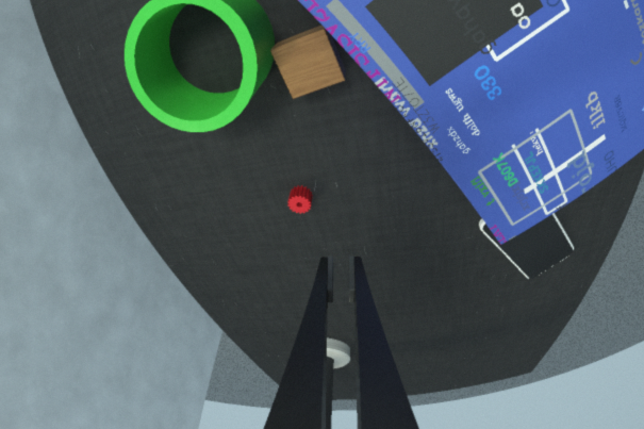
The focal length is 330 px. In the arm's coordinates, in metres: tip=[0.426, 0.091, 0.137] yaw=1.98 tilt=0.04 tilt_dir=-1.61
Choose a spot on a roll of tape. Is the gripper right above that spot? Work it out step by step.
Roll of tape: at (163, 73)
Where the gripper would land: (346, 116)
Gap right in the picture ~ -0.133 m
Gap up in the picture ~ 0.046 m
Picture right, in the arm's axes = (cos(yaw), sin(yaw)) = (cos(1.98), sin(1.98)) = (-0.398, 0.917)
Picture up, in the arm's axes = (-sin(yaw), cos(yaw)) = (-0.917, -0.398)
Move = gap right * picture right + gap up * picture up = -0.133 * (-0.398, 0.917) + 0.046 * (-0.917, -0.398) = (0.011, -0.140) m
New position = tip + move = (0.426, 0.091) + (0.011, -0.140) = (0.437, -0.049) m
Length of the move = sqrt(0.011**2 + (-0.140)**2) = 0.140 m
Lined up (within 0.02 m)? 0.140 >= 0.02, so no
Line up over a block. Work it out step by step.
Block: at (309, 61)
Where the gripper would land: (346, 116)
Gap right in the picture ~ -0.023 m
Gap up in the picture ~ 0.049 m
Picture right, in the arm's axes = (cos(yaw), sin(yaw)) = (cos(1.98), sin(1.98)) = (-0.398, 0.917)
Picture up, in the arm's axes = (-sin(yaw), cos(yaw)) = (-0.917, -0.398)
Move = gap right * picture right + gap up * picture up = -0.023 * (-0.398, 0.917) + 0.049 * (-0.917, -0.398) = (-0.036, -0.041) m
New position = tip + move = (0.426, 0.091) + (-0.036, -0.041) = (0.390, 0.050) m
Length of the move = sqrt((-0.036)**2 + (-0.041)**2) = 0.055 m
Lined up already (within 0.02 m)? 0.055 >= 0.02, so no
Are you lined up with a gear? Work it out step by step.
Gear: at (300, 199)
Where the gripper would land: (346, 116)
Gap right in the picture ~ -0.038 m
Gap up in the picture ~ -0.070 m
Picture right, in the arm's axes = (cos(yaw), sin(yaw)) = (cos(1.98), sin(1.98)) = (-0.398, 0.917)
Picture up, in the arm's axes = (-sin(yaw), cos(yaw)) = (-0.917, -0.398)
Move = gap right * picture right + gap up * picture up = -0.038 * (-0.398, 0.917) + (-0.070) * (-0.917, -0.398) = (0.079, -0.007) m
New position = tip + move = (0.426, 0.091) + (0.079, -0.007) = (0.505, 0.084) m
Length of the move = sqrt(0.079**2 + (-0.007)**2) = 0.079 m
Lined up (within 0.02 m)? 0.079 >= 0.02, so no
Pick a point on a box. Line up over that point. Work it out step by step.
Box: at (500, 40)
Where the gripper would land: (346, 116)
Gap right in the picture ~ 0.068 m
Gap up in the picture ~ 0.083 m
Picture right, in the arm's axes = (cos(yaw), sin(yaw)) = (cos(1.98), sin(1.98)) = (-0.398, 0.917)
Picture up, in the arm's axes = (-sin(yaw), cos(yaw)) = (-0.917, -0.398)
Move = gap right * picture right + gap up * picture up = 0.068 * (-0.398, 0.917) + 0.083 * (-0.917, -0.398) = (-0.103, 0.029) m
New position = tip + move = (0.426, 0.091) + (-0.103, 0.029) = (0.323, 0.120) m
Length of the move = sqrt((-0.103)**2 + 0.029**2) = 0.107 m
Lined up already (within 0.02 m)? 0.107 >= 0.02, so no
